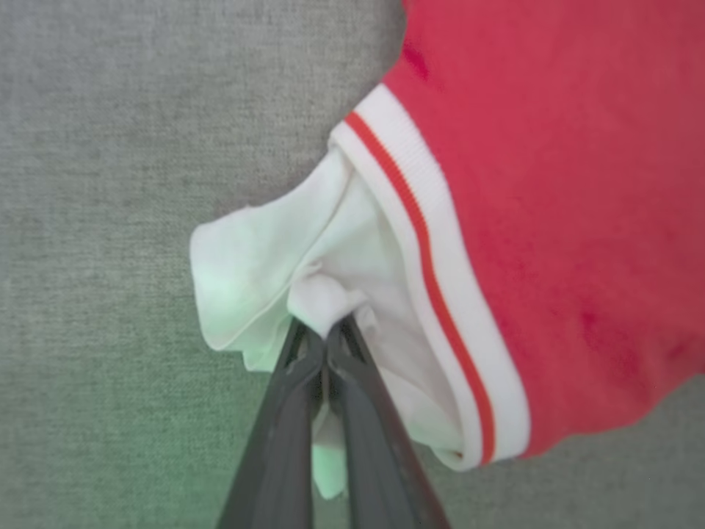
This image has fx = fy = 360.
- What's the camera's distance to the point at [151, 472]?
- roughly 98 mm
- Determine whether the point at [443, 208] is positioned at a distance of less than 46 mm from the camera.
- no
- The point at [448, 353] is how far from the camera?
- roughly 105 mm
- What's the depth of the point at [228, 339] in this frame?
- roughly 96 mm
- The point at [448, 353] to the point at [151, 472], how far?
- roughly 91 mm
